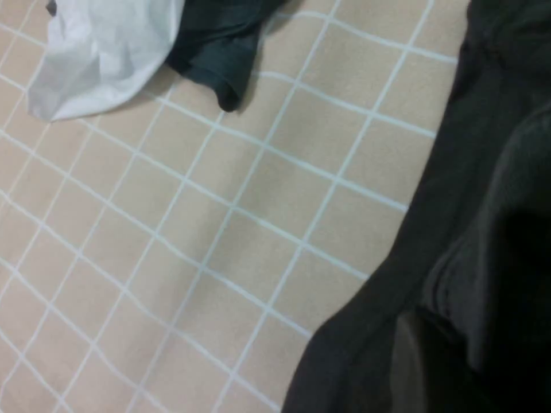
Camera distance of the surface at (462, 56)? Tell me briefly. Around 27 cm.
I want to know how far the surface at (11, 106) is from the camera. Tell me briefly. Roughly 45 cm from the viewpoint.
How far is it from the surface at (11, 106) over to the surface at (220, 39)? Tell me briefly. Estimated: 22 cm.
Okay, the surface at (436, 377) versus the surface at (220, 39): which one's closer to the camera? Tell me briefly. The surface at (436, 377), I think.
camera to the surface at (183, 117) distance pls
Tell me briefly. Looks like 35 cm.
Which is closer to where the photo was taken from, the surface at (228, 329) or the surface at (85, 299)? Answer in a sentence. That's the surface at (228, 329).
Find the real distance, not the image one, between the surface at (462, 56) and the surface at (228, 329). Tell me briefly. Around 19 cm, point to point.
